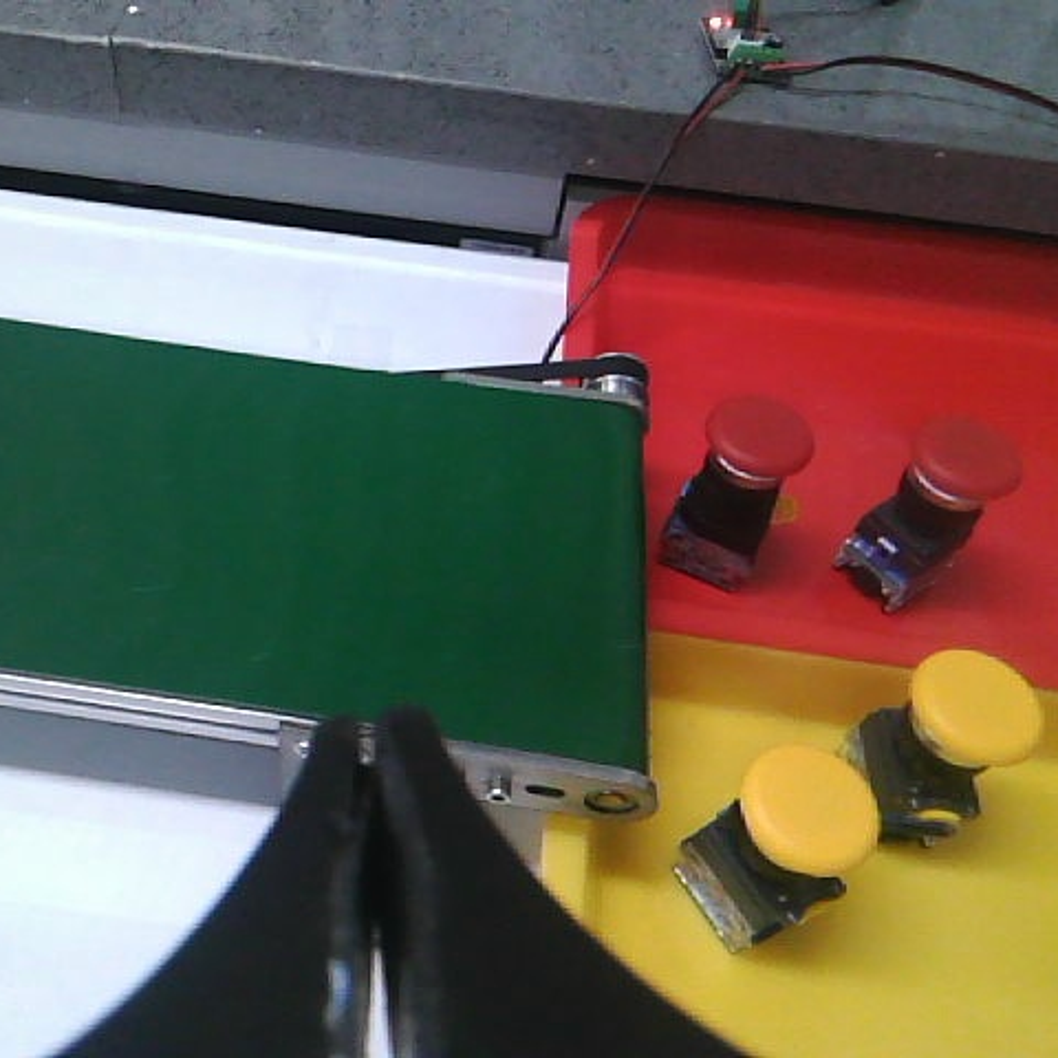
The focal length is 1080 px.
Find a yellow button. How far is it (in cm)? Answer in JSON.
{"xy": [807, 805], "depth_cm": 30.1}
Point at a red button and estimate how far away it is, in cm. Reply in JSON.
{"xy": [759, 435], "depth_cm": 38.6}
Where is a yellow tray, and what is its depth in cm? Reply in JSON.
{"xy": [946, 953], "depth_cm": 34.9}
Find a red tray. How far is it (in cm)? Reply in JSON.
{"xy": [882, 325], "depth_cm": 53.7}
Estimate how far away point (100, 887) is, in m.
0.361
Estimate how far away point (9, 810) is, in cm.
37.6
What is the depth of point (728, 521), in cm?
41.0
